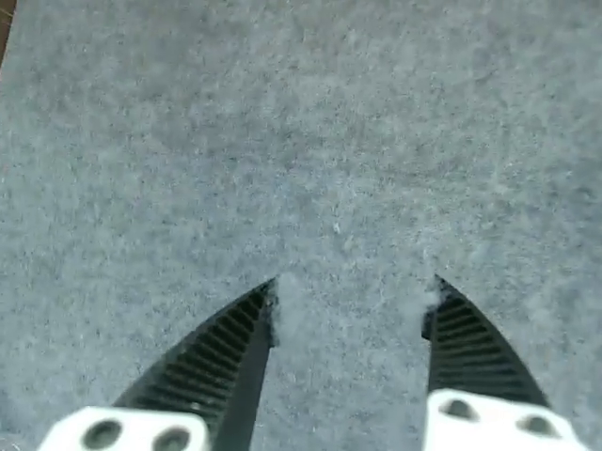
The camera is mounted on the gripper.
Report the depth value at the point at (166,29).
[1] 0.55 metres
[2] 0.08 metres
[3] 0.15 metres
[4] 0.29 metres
[4]
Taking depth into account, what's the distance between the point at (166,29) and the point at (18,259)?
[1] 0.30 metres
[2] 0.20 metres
[2]
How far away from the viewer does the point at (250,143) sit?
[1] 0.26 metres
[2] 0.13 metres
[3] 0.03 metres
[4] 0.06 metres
[1]
